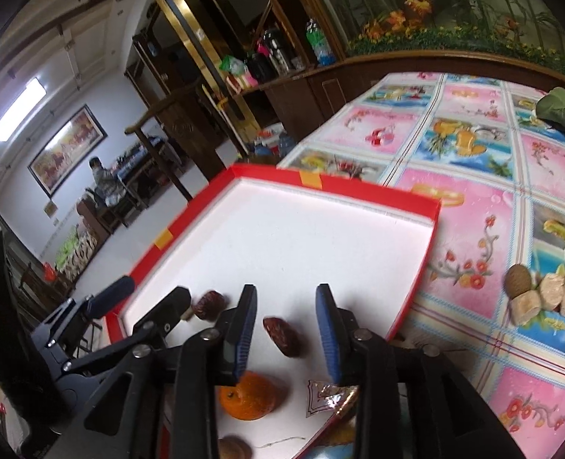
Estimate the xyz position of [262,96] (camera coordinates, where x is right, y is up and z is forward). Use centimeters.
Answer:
(-18.4, 119.2, 182.8)

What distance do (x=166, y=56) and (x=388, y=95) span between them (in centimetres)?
372.0

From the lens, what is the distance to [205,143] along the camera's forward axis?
101.5cm

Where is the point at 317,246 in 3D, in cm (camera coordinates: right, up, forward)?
(2.8, -1.4, 18.4)

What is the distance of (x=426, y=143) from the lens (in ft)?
0.735

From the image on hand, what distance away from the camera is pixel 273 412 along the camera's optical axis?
0.109m

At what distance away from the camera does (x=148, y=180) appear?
11.123ft

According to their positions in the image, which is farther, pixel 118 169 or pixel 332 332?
pixel 118 169

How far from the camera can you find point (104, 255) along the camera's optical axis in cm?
286.4

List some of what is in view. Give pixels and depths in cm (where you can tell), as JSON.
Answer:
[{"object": "red-rimmed white tray", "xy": [366, 192], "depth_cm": 17.9}, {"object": "foil wrapper", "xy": [328, 395], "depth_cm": 8.9}, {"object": "mandarin", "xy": [248, 397], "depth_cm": 9.7}, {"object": "brown nut", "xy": [518, 283]}]

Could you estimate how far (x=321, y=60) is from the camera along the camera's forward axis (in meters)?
1.084

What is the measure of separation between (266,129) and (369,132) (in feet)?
5.814

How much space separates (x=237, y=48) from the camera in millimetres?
1540

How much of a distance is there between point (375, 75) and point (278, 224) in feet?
4.053

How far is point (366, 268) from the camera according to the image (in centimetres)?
15.3

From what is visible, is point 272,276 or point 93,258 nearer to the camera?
point 272,276

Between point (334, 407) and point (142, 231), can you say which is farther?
point (142, 231)

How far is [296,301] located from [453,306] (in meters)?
0.109
